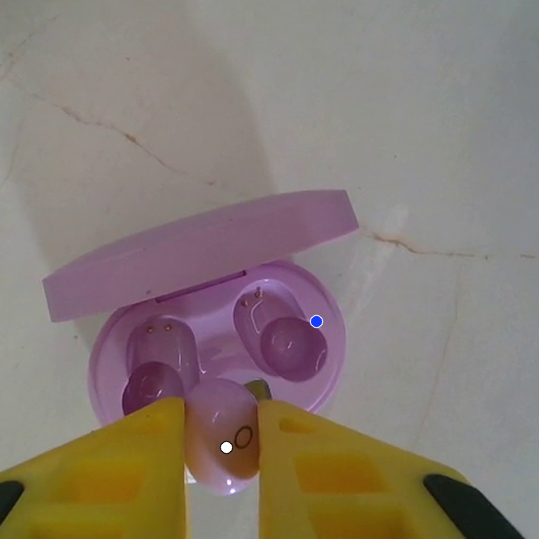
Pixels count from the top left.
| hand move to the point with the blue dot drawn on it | right by 22 mm; up by 5 mm; forward by 28 mm |
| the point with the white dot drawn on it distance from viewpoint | 87 mm |
